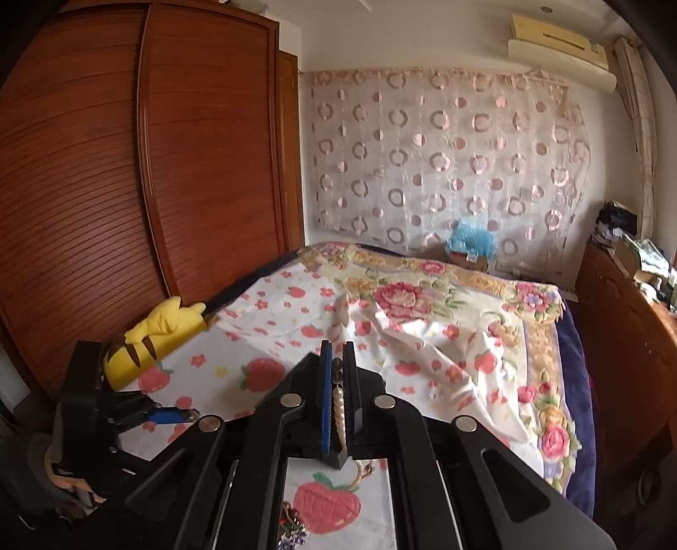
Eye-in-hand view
Does the spot at (217, 283) fall at a range of less than 1900mm from the camera? Return JSON.
Answer: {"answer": true}
How far is the spot at (394, 380) from where the picture was taken, in millimeters? Return JSON.
Answer: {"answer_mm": 703}
Let me know the depth of the spot at (394, 67). Answer in millimeters. Return JSON.
Answer: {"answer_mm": 1421}
What's the extra depth of the spot at (381, 226) beyond the spot at (270, 102), in millimeters? Return JSON.
Answer: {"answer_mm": 1075}
What depth would a depth sensor at the camera report for the spot at (281, 408), in millimeters? Return JSON.
Answer: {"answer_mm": 74}
Distance of the spot at (169, 220) from the lens, in millimeters? Return JSON.
Answer: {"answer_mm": 797}
If you stretched a string from the spot at (217, 283) straight to the spot at (394, 380), how long would it be, in millimeters? Return JSON.
Answer: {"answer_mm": 846}
